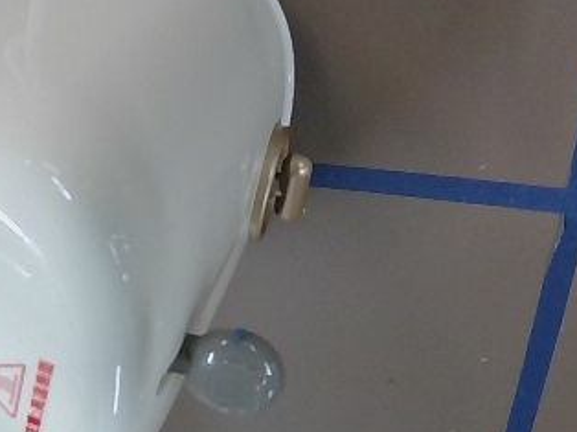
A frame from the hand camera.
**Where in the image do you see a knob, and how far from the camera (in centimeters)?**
column 236, row 366, 19.7 cm

